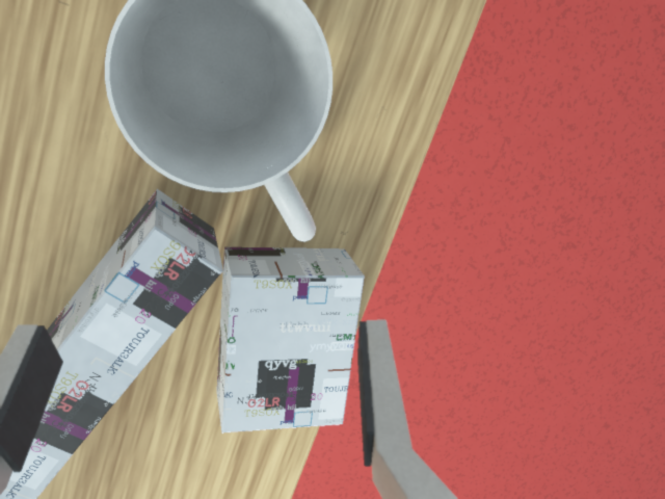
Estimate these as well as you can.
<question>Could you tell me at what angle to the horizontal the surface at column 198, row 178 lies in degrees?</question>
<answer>87 deg.</answer>
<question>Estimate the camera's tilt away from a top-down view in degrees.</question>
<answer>26 deg.</answer>
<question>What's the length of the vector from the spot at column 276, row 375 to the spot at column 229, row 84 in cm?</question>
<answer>14 cm.</answer>
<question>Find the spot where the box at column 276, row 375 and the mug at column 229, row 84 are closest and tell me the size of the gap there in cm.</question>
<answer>2 cm.</answer>
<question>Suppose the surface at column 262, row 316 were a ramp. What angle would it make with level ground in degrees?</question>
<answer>0 deg.</answer>
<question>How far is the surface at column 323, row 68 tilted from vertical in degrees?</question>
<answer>4 deg.</answer>
